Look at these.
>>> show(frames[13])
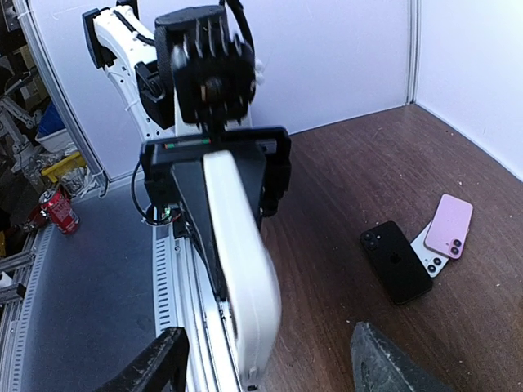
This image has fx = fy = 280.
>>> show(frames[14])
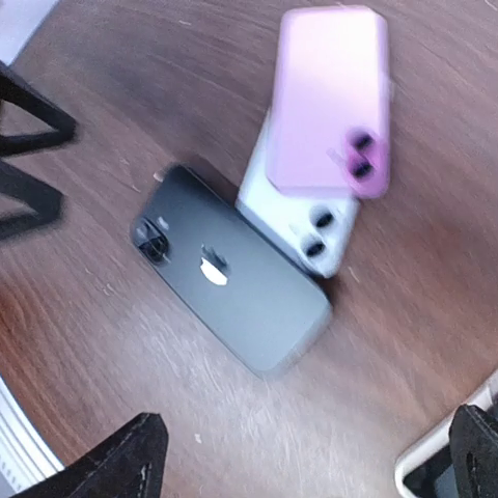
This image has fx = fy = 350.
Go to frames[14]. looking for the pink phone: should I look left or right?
Right.
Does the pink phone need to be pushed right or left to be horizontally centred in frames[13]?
Left.
